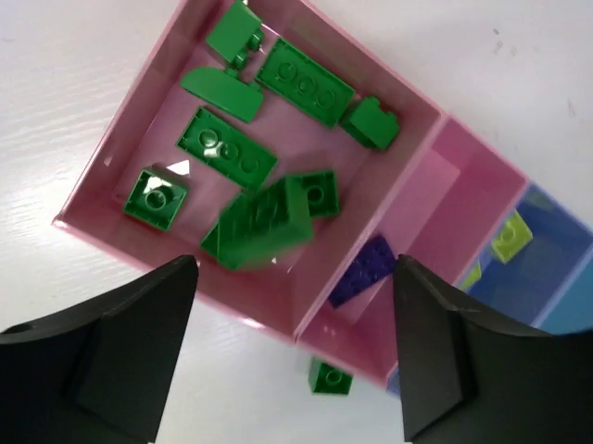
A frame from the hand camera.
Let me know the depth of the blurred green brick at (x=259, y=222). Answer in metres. 0.234 m
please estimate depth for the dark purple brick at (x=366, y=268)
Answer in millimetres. 284 mm
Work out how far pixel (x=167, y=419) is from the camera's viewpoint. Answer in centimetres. 30.1 cm
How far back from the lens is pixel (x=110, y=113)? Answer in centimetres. 24.3 cm
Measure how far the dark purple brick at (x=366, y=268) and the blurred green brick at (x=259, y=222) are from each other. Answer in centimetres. 9.9 cm
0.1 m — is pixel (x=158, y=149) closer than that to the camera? No
